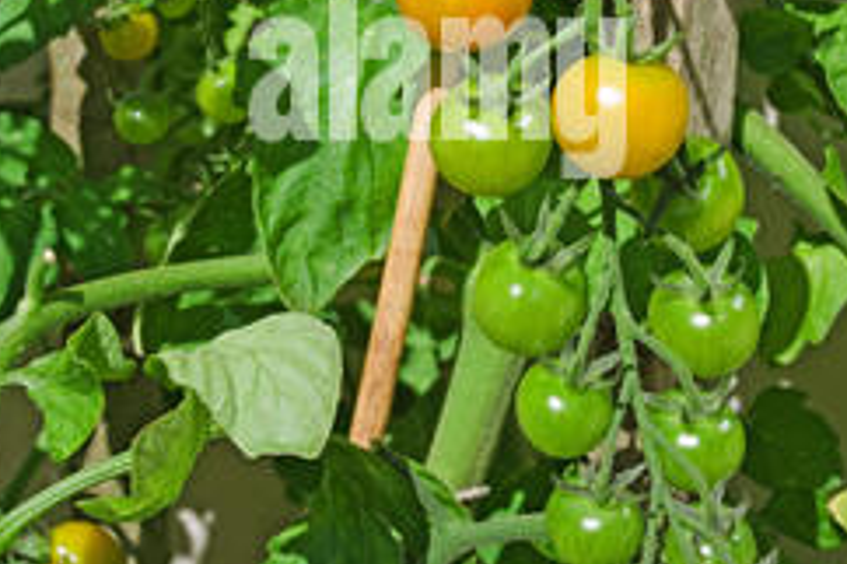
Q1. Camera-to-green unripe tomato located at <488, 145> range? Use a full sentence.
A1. From the viewpoint of this photo, the green unripe tomato located at <488, 145> is 469 mm away.

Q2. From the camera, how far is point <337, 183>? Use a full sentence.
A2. Point <337, 183> lies at roughly 521 mm from the camera.

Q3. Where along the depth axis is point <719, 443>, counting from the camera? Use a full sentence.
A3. The z-distance from the camera to point <719, 443> is 489 mm.

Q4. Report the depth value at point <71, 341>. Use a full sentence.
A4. The distance between the camera and point <71, 341> comes out to 525 mm.

